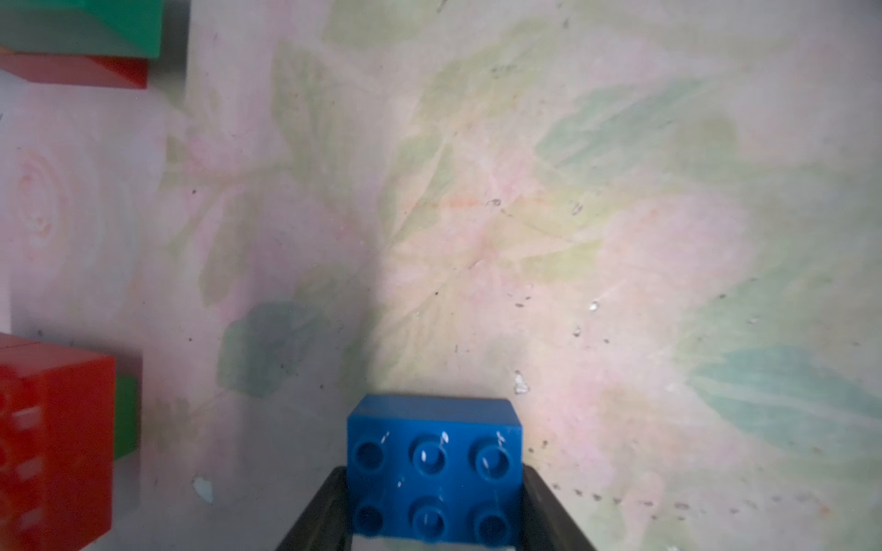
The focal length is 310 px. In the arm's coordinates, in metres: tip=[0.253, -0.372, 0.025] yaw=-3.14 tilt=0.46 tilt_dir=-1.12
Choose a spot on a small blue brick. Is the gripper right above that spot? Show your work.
Small blue brick: at (433, 467)
Spot straight below the gripper: (431, 470)
Offset right in the picture ~ 0.004 m
Offset up in the picture ~ 0.009 m
Picture right, in the arm's axes = (cos(yaw), sin(yaw)) = (cos(-3.14), sin(-3.14)) = (-1.000, -0.002)
Picture up, in the arm's axes = (-sin(yaw), cos(yaw)) = (0.002, -1.000)
Move = offset right * picture right + offset up * picture up = 0.004 * (-1.000, -0.002) + 0.009 * (0.002, -1.000) = (-0.004, -0.009) m
Target = tip + move = (0.253, -0.372) + (-0.004, -0.009) = (0.249, -0.381) m
Distance to move = sqrt((-0.004)**2 + (-0.009)**2) = 0.010 m
Lined up (within 0.02 m)? 0.010 < 0.02, so yes
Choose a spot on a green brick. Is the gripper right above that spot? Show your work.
Green brick: at (127, 383)
Spot straight below the gripper: (431, 470)
Offset right in the picture ~ -0.125 m
Offset up in the picture ~ 0.016 m
Picture right, in the arm's axes = (cos(yaw), sin(yaw)) = (cos(-3.14), sin(-3.14)) = (-1.000, -0.002)
Picture up, in the arm's axes = (-sin(yaw), cos(yaw)) = (0.002, -1.000)
Move = offset right * picture right + offset up * picture up = -0.125 * (-1.000, -0.002) + 0.016 * (0.002, -1.000) = (0.125, -0.016) m
Target = tip + move = (0.253, -0.372) + (0.125, -0.016) = (0.378, -0.388) m
Distance to move = sqrt(0.125**2 + (-0.016)**2) = 0.126 m
Lined up (within 0.02 m)? 0.126 >= 0.02, so no
